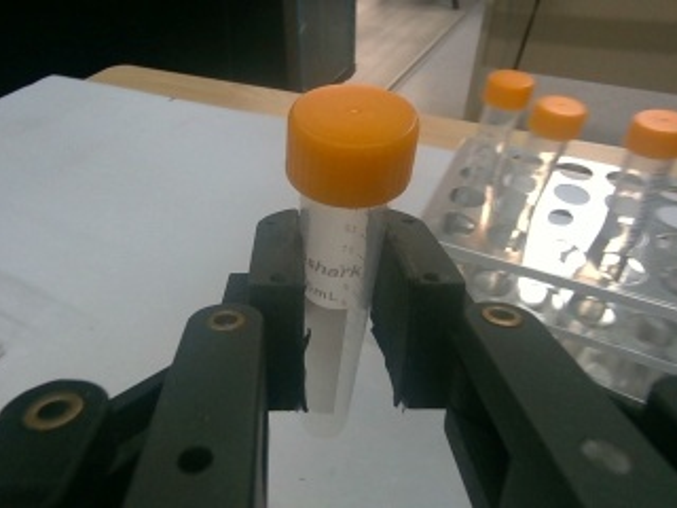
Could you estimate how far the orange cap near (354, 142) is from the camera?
2.4 inches from the camera.
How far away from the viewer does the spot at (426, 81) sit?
I'd estimate 87.3 inches.
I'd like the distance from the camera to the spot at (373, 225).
Its depth is about 3.0 inches.
